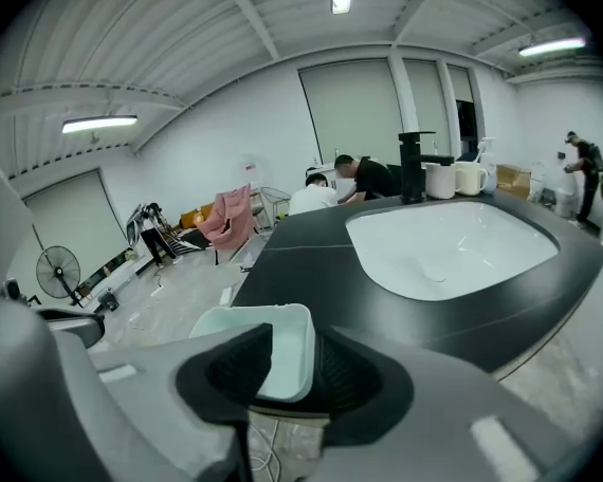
depth reading for the tray @ (292, 349) (meters) = 0.134
the spot at pixel (325, 266) depth (meters) = 0.232
the spot at pixel (153, 179)–the spot at pixel (325, 266) distance (meters) = 4.513
the spot at pixel (361, 160) depth (meters) = 1.481
distance from the tray @ (292, 349) to the spot at pixel (443, 281) (meters) = 0.187
closest between the spot at pixel (153, 179) and the spot at pixel (308, 235) = spot at pixel (308, 235)
farther of the spot at pixel (443, 281) and the spot at pixel (300, 181) = spot at pixel (300, 181)
